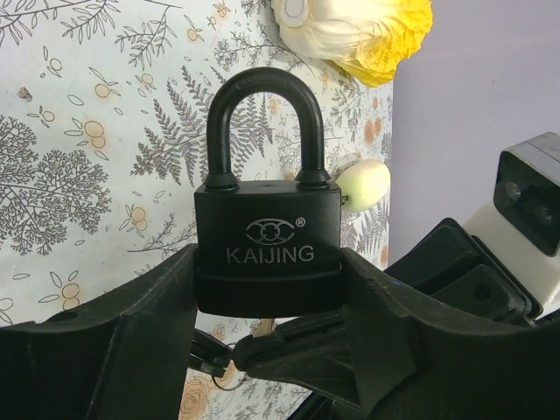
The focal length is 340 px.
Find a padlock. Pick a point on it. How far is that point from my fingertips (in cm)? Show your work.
Where the fingertips would meet: pixel (270, 254), depth: about 14.9 cm
Padlock: pixel (269, 234), depth: about 11.8 cm
Ahead = object depth - fingertip depth = 11.8 - 14.9 = -3.1 cm
Right of the fingertips: about 0.0 cm
Down from the fingertips: about -1.1 cm
Straight-line distance = sqrt(ahead^2 + right^2 + down^2) = sqrt((-3.1)^2 + 0.0^2 + (-1.1)^2) = 3.3 cm
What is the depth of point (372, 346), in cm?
10.0
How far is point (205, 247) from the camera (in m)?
0.122
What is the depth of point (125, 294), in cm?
9.1
